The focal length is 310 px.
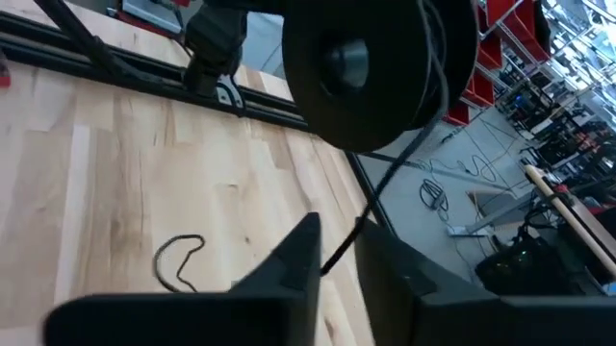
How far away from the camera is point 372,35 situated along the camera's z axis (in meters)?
0.106

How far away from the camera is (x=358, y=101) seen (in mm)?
117

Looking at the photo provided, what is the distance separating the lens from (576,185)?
2.304 meters

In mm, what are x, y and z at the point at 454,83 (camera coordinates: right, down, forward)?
(50, -32, 107)

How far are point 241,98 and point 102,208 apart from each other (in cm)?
32.0

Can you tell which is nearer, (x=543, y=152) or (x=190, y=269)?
(x=190, y=269)

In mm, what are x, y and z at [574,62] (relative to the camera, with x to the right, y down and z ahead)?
(3429, -1450, 3993)

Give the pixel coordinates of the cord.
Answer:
(339, 255)

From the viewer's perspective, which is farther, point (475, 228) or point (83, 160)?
point (475, 228)

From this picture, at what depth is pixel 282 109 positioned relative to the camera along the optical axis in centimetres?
69.8

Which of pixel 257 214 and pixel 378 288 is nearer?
pixel 378 288

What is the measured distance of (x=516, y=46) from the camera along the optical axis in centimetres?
281.5

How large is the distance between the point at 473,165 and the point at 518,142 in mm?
1540

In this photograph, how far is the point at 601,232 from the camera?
1.958 m

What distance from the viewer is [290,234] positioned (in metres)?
0.087

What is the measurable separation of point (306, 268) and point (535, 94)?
5632mm

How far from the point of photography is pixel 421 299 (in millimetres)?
58

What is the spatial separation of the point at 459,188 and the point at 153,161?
131.34 inches
